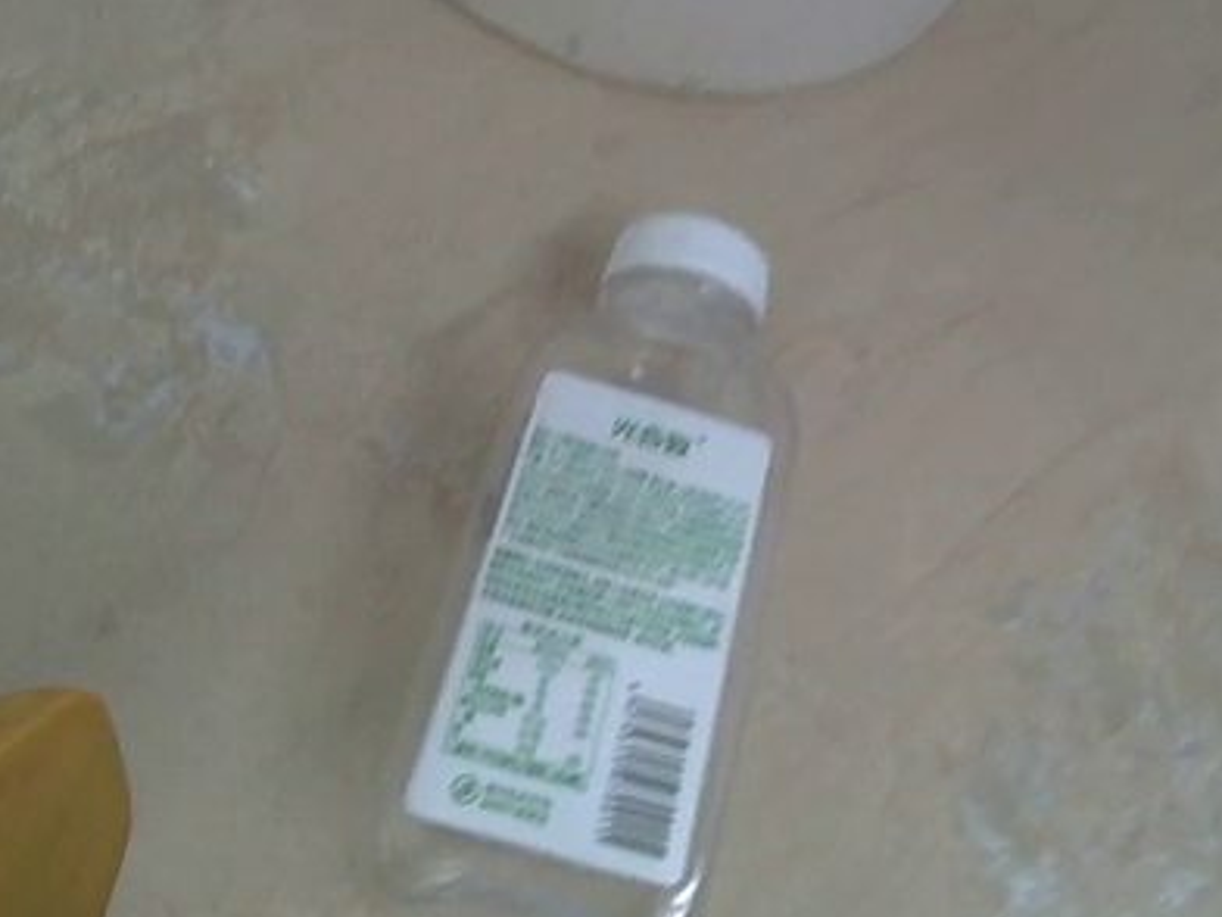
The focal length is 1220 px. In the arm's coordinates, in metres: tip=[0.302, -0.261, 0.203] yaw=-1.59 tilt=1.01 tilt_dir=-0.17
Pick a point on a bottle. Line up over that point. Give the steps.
Bottle: pixel (578, 697)
Spot straight below the gripper: (493, 887)
Error right in the image ≈ 0.013 m
Error up in the image ≈ 0.033 m
Image right, in the arm's axes = (cos(yaw), sin(yaw)) = (cos(-1.59), sin(-1.59)) = (-0.019, -1.000)
Image up, in the arm's axes = (-sin(yaw), cos(yaw)) = (1.000, -0.019)
Move = error right × image right + error up × image up = 0.013 × (-0.019, -1.000) + 0.033 × (1.000, -0.019) = (0.033, -0.014) m
Goal = tip + move = (0.302, -0.261) + (0.033, -0.014) = (0.335, -0.275) m
Distance to move = √(0.033² + (-0.014)²) = 0.036 m
Already lined up (within 0.02 m)? 0.036 ≥ 0.02, so no
